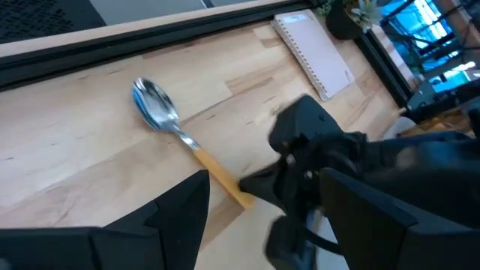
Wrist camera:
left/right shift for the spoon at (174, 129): Left: 90 millimeters
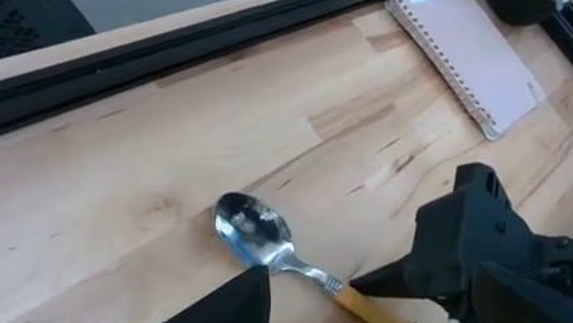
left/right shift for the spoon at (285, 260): Left: 41 millimeters
